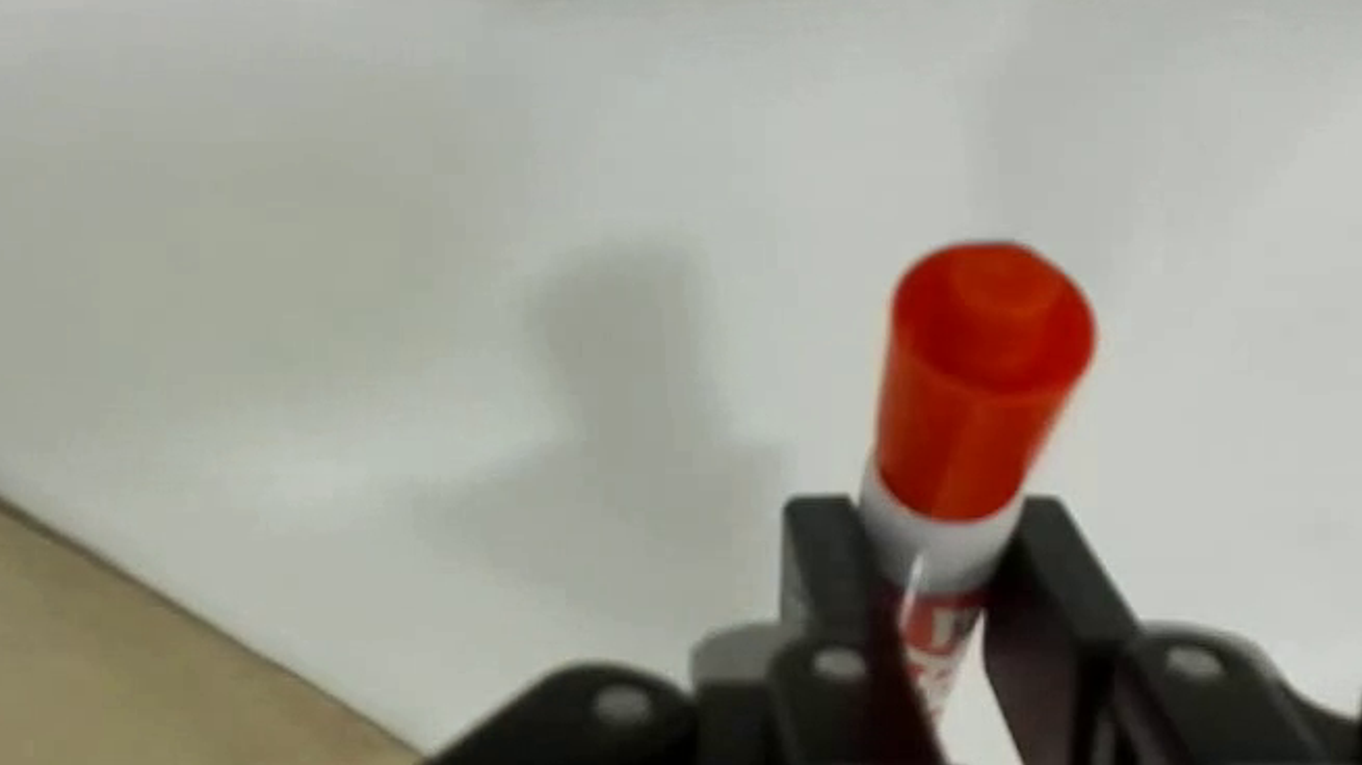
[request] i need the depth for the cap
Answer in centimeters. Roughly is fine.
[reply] The depth is 13 centimeters.
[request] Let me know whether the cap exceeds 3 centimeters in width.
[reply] no
